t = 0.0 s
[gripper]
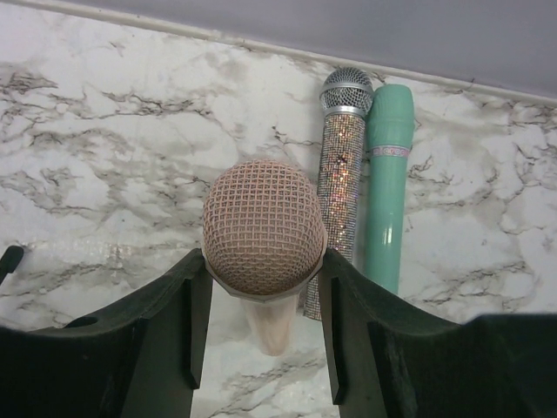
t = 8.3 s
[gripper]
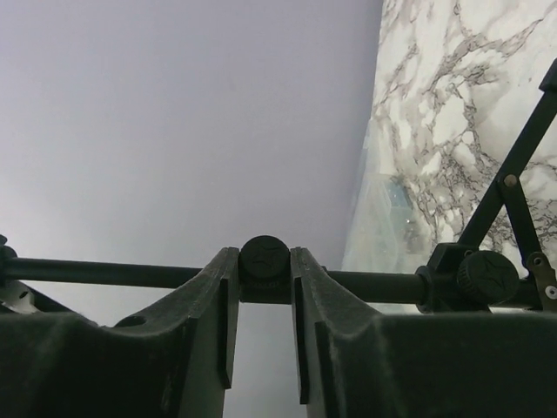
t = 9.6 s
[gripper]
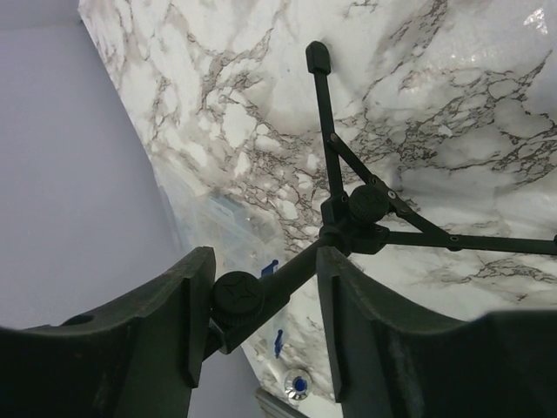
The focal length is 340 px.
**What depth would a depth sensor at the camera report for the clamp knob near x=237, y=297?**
5.3 inches

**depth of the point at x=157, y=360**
3.0 inches

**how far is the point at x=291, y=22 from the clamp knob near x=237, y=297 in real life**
7.8 inches

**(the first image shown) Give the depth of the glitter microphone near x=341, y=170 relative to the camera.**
12.0 inches

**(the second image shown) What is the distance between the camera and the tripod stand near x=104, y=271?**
6.3 inches

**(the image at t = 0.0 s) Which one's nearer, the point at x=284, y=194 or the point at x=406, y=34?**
the point at x=284, y=194

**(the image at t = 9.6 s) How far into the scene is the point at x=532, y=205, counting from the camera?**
7.1 inches

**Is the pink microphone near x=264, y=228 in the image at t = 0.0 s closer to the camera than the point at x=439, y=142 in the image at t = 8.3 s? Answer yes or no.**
yes

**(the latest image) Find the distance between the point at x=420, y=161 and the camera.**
8.5 inches

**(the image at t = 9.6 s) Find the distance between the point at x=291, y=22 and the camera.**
9.4 inches

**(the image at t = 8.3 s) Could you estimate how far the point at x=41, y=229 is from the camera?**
25.4 inches

